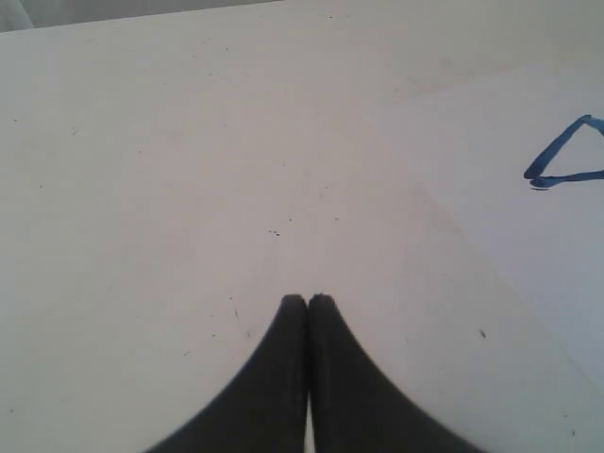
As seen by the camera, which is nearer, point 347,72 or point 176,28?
point 347,72

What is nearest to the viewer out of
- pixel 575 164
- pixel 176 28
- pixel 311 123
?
pixel 575 164

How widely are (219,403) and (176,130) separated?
39.5cm

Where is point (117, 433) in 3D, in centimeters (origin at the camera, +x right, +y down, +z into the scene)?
(-9.2, 11.4, 23.5)

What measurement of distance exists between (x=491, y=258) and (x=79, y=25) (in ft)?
2.19

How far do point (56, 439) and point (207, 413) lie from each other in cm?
21.6

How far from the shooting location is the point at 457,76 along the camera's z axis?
45.2 cm

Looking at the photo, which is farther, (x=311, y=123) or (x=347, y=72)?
(x=347, y=72)

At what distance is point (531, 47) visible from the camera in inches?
18.82

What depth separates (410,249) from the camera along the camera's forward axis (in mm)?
299

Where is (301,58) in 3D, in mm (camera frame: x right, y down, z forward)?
(0, -166, 523)

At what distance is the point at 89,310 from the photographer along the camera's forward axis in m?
0.29

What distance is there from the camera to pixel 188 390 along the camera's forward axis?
9.70 inches

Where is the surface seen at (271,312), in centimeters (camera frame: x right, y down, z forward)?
(-1.8, 6.3, 27.5)

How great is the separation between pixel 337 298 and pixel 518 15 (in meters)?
0.44

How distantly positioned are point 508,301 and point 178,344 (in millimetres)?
188

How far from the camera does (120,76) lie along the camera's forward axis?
544mm

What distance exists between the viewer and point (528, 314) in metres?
0.26

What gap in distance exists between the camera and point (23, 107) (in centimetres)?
50.7

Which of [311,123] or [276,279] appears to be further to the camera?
[311,123]

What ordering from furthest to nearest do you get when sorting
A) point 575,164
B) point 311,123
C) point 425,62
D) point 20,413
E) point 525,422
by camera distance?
point 425,62 > point 311,123 > point 575,164 > point 20,413 > point 525,422

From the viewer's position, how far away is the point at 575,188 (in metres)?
0.33

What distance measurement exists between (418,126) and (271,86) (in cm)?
16.6
